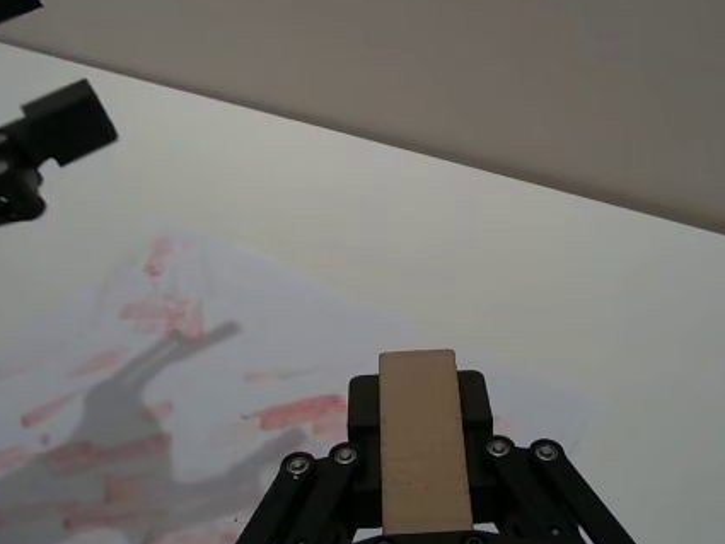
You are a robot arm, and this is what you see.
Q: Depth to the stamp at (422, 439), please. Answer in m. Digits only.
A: 0.145
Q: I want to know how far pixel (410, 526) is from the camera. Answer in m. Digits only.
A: 0.130
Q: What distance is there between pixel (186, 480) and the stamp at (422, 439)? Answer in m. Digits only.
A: 0.214
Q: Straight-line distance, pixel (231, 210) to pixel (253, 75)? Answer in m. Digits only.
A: 0.154
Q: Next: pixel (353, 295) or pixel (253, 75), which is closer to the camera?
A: pixel (353, 295)
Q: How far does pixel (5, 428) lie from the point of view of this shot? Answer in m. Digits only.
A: 0.375
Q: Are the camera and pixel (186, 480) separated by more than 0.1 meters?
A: yes
